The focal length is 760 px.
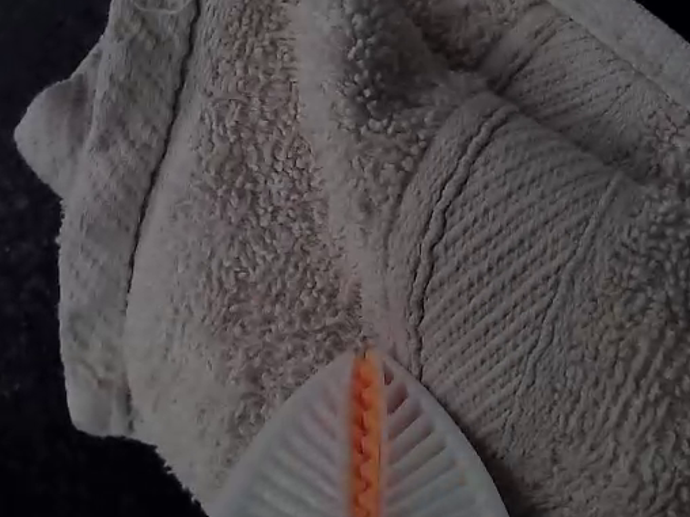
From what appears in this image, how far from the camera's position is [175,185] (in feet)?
0.482

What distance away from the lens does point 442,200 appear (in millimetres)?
117

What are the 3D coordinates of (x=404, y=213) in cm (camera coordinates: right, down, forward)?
(0.9, -0.7, 12.0)

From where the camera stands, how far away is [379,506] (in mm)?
106

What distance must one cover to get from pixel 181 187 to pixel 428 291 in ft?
0.185

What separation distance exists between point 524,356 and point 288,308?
0.143 feet

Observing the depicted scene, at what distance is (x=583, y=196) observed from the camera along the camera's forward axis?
0.361ft

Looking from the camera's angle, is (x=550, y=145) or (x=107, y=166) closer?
(x=550, y=145)

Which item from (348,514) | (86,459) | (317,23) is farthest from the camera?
(86,459)

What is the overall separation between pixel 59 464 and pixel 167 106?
9.9cm

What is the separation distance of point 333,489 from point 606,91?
82mm

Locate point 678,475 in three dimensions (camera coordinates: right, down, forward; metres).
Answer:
(0.047, 0.031, 0.093)

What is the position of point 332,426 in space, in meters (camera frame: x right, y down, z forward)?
(-0.002, 0.026, 0.116)

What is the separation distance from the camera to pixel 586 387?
10.4 cm

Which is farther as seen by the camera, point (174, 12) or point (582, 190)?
point (174, 12)

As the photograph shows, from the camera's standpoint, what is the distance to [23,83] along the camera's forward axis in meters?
0.255

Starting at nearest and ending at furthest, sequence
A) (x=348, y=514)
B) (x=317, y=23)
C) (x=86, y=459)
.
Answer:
(x=348, y=514), (x=317, y=23), (x=86, y=459)

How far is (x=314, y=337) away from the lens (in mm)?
129

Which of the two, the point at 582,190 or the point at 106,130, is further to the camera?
the point at 106,130

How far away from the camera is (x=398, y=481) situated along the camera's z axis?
0.355ft

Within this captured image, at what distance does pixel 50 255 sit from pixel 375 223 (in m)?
0.125

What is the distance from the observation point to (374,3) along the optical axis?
0.425 feet

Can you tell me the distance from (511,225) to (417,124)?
0.080 ft
